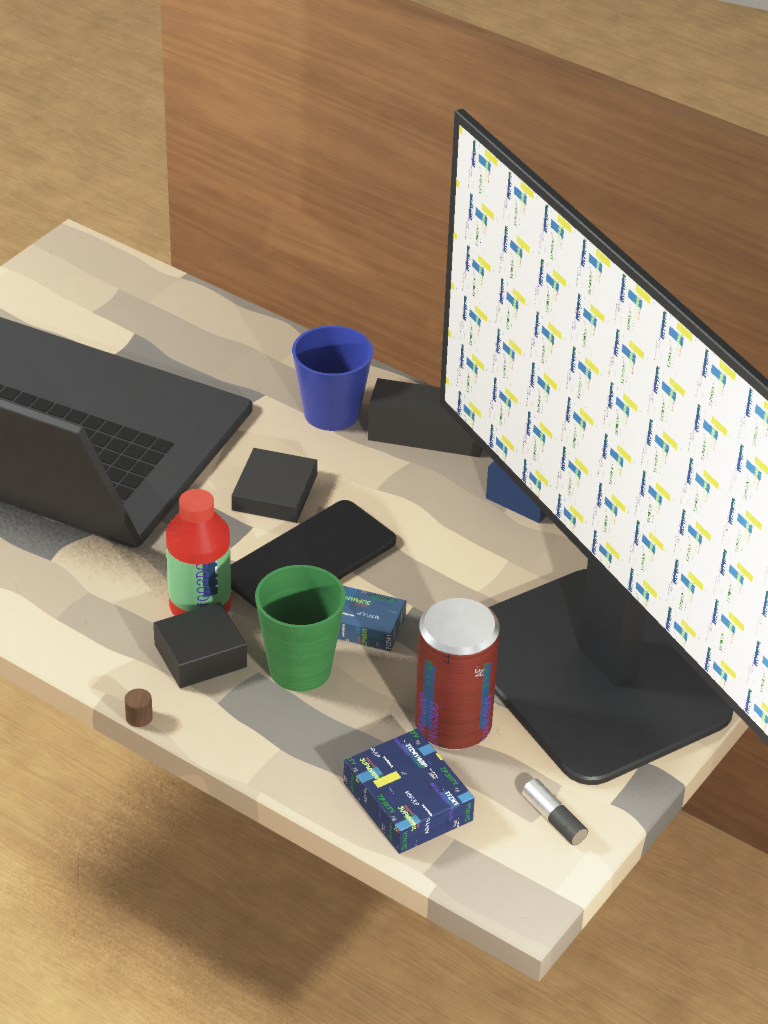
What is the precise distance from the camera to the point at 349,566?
2.210 metres

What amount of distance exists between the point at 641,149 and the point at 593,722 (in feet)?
1.947

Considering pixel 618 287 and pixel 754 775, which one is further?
pixel 754 775

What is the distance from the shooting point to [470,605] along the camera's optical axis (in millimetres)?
2012

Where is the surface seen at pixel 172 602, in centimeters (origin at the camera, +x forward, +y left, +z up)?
(216.0, 18.8, -8.0)

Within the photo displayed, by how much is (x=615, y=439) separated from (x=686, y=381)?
0.134m

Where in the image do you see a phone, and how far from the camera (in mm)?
[317, 544], 2230 mm

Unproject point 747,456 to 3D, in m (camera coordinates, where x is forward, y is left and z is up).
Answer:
(1.778, -0.265, 0.041)

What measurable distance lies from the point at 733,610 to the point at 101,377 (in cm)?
78.8

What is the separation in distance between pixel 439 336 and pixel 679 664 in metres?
0.644

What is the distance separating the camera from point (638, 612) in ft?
6.745

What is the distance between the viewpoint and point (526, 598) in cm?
218.1

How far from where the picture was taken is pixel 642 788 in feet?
6.657

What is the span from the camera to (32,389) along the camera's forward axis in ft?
7.811

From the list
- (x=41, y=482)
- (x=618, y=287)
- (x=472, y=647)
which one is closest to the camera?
(x=618, y=287)

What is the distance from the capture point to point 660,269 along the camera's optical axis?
240.5 centimetres

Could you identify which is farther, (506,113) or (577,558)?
(506,113)

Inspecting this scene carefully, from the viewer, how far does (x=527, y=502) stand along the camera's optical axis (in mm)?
2265

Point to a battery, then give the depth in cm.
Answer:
[555, 811], 198.5 cm
